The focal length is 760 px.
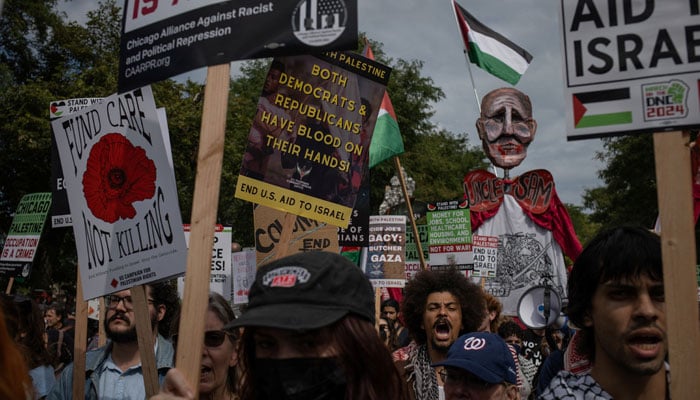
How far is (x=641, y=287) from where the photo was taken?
2.45 metres

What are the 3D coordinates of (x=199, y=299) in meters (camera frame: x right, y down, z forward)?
(-0.51, 0.34, 2.60)

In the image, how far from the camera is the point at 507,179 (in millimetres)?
17312

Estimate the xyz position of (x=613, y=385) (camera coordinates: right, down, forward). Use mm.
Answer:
(813, 572, 2355)

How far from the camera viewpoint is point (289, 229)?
4.63 m

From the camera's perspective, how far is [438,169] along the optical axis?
127 feet

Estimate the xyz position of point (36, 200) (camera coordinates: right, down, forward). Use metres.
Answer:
(-4.14, 0.01, 10.09)

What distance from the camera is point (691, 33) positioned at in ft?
8.37

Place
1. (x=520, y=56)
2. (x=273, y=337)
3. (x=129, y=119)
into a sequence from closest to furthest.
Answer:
(x=273, y=337) → (x=129, y=119) → (x=520, y=56)

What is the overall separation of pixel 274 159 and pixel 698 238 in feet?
87.4

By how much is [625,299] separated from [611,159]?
110ft

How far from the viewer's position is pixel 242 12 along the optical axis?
307cm

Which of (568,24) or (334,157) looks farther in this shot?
(334,157)

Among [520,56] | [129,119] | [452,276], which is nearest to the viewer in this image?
[129,119]

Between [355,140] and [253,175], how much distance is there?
81 centimetres

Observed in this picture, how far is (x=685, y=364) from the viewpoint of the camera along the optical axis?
7.35 ft

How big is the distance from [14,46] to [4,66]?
2.40m

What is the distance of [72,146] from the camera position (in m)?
4.04

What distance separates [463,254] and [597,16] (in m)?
9.90

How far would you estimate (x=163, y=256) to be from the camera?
11.5 feet

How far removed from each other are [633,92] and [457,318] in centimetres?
304

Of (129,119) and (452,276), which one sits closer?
(129,119)

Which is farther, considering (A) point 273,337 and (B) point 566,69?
(B) point 566,69
